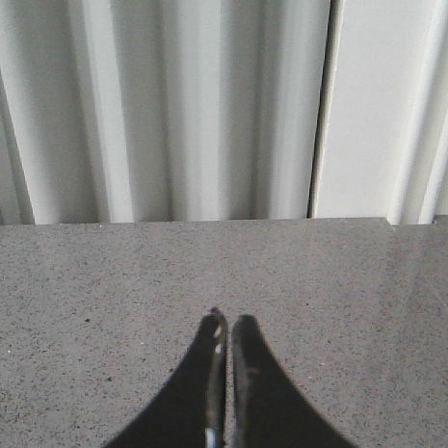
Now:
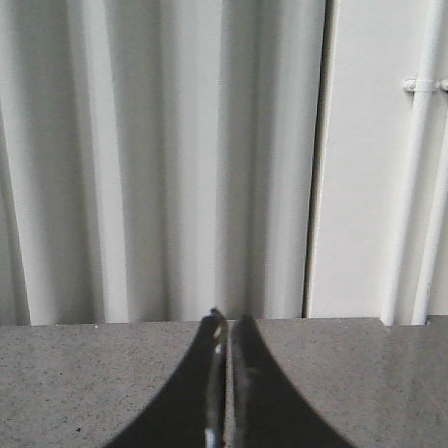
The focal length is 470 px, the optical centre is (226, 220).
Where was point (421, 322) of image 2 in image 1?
[428, 221]
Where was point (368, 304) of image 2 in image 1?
[375, 204]
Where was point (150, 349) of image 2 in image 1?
[155, 247]
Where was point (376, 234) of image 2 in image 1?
[388, 131]
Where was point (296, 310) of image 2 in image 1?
[301, 211]
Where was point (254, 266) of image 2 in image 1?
[260, 166]
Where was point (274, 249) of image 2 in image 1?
[280, 147]
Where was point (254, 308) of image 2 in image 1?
[259, 209]
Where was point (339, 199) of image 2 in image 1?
[352, 93]
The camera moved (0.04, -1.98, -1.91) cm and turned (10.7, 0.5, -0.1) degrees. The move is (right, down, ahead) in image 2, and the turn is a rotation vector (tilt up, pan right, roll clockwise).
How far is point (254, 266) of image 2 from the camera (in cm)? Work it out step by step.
In image 1: (260, 166)
Lens distortion: small
Corrected for the turn = (260, 166) rotated by (-10.7, -0.5, 0.1) degrees = (256, 254)
Shift in y = 254 - 266 = -12 px
Pixels from centre = 254 - 220 = 34 px
Depth = (focal length * move down - pixels from centre * move ahead) / shift = (470 * (-1.98) - 34 * (-1.91)) / (-12) = (-930.6 - (-64.94)) / (-12) = -865.66 / (-12) = 72.1 cm
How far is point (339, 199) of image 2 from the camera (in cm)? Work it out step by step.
In image 1: (352, 93)
Lens distortion: small
Corrected for the turn = (352, 93) rotated by (-10.7, -0.5, 0.1) degrees = (344, 184)
Shift in y = 184 - 199 = -15 px
Pixels from centre = 184 - 220 = -36 px
Depth = (focal length * move down - pixels from centre * move ahead) / shift = (470 * (-1.98) - (-36) * (-1.91)) / (-15) = (-930.6 - 68.76) / (-15) = -999.36 / (-15) = 66.6 cm
